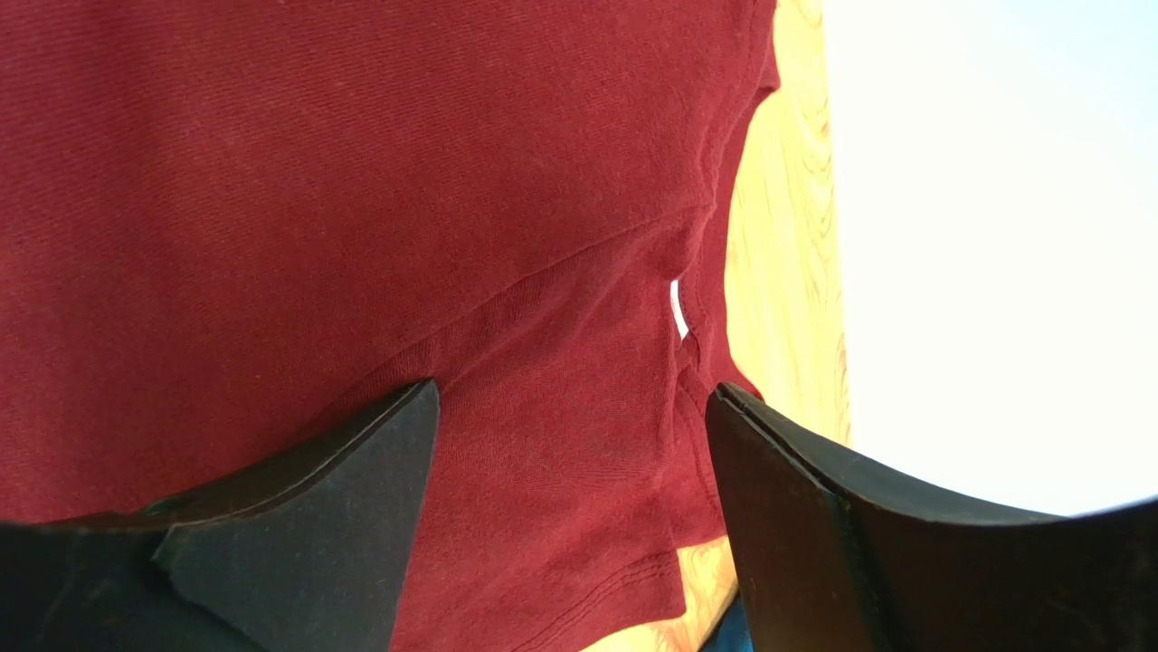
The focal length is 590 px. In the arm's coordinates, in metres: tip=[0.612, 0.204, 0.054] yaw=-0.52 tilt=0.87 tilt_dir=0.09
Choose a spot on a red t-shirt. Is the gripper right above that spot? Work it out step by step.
Red t-shirt: pixel (351, 197)
Going straight down, the gripper lands at: (519, 365)
Error right in the picture ≈ -0.039 m
Error up in the picture ≈ 0.052 m
Picture right, in the arm's axes = (cos(yaw), sin(yaw)) = (cos(-0.52), sin(-0.52)) = (0.868, -0.497)
Picture up, in the arm's axes = (-sin(yaw), cos(yaw)) = (0.497, 0.868)
Move = error right × picture right + error up × picture up = -0.039 × (0.868, -0.497) + 0.052 × (0.497, 0.868) = (-0.008, 0.065) m
Goal = tip + move = (0.612, 0.204) + (-0.008, 0.065) = (0.604, 0.269) m
Distance to move = √((-0.008)² + 0.065²) = 0.065 m
Lined up (within 0.02 m)? 0.065 ≥ 0.02, so no
